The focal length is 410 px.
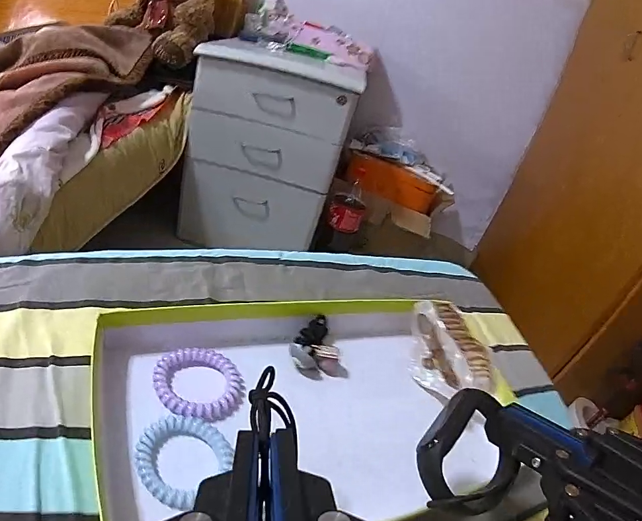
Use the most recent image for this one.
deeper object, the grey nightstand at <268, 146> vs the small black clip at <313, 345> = grey nightstand
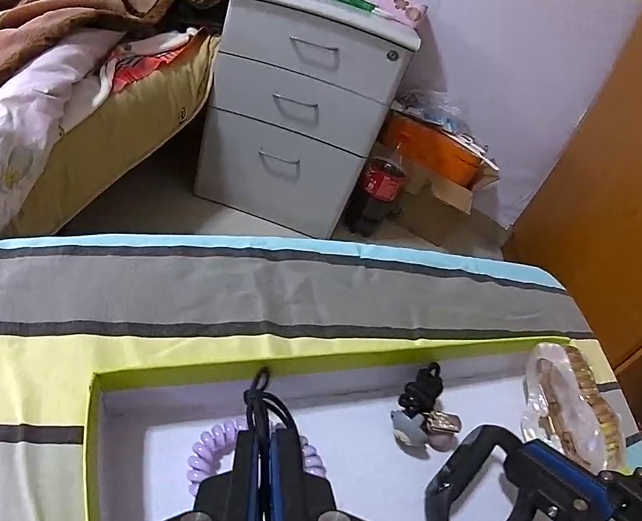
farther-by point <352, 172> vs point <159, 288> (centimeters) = 75.1
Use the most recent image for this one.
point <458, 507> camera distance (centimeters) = 15.9
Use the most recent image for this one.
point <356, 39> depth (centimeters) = 74.0
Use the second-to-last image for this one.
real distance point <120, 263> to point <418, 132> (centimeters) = 126.0
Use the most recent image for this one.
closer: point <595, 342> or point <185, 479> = point <185, 479>
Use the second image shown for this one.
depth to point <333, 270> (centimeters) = 24.2
